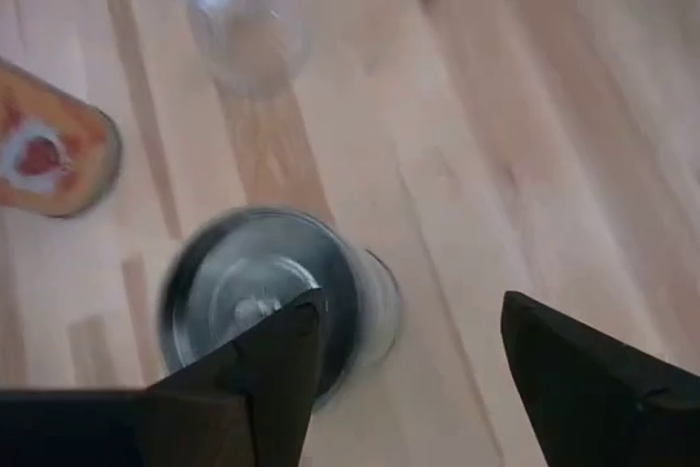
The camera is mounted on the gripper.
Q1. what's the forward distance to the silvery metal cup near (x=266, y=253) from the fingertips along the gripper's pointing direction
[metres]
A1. 0.036 m

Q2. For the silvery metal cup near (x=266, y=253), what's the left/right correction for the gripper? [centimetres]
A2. 4.8 cm left

